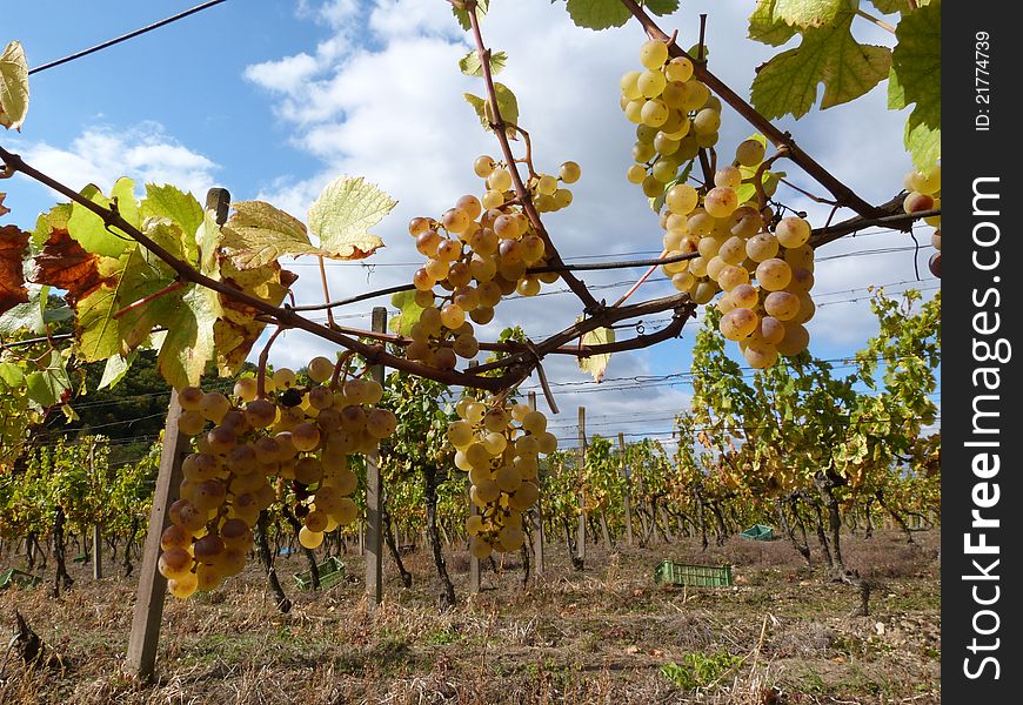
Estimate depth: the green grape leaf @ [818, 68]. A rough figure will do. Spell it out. twenty-three inches
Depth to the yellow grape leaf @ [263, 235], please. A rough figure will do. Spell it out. twenty-three inches
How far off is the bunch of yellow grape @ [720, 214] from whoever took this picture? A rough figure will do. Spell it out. twenty inches
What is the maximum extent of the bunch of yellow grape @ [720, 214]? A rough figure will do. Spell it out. eight inches
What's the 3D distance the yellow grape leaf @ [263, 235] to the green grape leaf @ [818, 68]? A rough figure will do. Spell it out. sixteen inches
